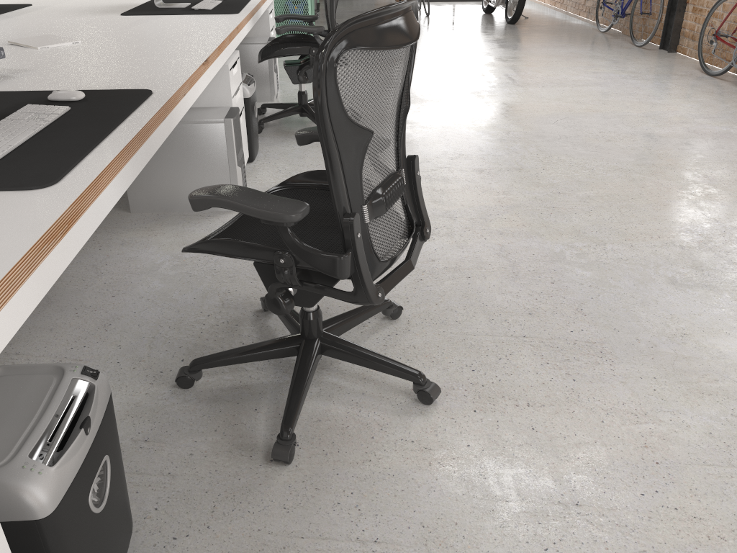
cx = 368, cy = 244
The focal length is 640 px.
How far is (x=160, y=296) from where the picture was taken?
2384mm

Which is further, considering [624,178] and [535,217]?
[624,178]

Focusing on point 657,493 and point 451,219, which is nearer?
point 657,493

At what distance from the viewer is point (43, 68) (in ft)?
7.70

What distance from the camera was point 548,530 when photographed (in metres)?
1.46

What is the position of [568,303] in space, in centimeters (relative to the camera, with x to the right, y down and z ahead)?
(73, 22, 233)

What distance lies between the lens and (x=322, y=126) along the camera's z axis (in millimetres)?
1310

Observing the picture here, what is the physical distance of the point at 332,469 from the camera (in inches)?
64.0

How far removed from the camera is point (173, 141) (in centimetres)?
292

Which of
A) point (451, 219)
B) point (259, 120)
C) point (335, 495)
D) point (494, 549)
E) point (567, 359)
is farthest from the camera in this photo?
point (259, 120)

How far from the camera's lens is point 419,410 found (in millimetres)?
1817

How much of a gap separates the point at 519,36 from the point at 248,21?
4951mm

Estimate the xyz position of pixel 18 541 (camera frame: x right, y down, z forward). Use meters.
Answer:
(-0.58, 0.49, 1.05)

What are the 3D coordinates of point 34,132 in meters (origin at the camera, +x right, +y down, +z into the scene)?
(-0.83, -0.28, 1.58)

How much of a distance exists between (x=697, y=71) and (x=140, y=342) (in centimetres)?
572

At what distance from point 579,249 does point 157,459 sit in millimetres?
1867

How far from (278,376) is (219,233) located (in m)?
0.48

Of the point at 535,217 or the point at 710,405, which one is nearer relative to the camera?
the point at 710,405

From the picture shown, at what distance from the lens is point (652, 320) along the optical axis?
222cm

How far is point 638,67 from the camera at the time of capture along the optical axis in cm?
611

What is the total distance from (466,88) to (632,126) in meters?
1.49

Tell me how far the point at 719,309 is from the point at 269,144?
2.71 metres

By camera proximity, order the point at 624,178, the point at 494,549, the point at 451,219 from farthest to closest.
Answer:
the point at 624,178 > the point at 451,219 > the point at 494,549
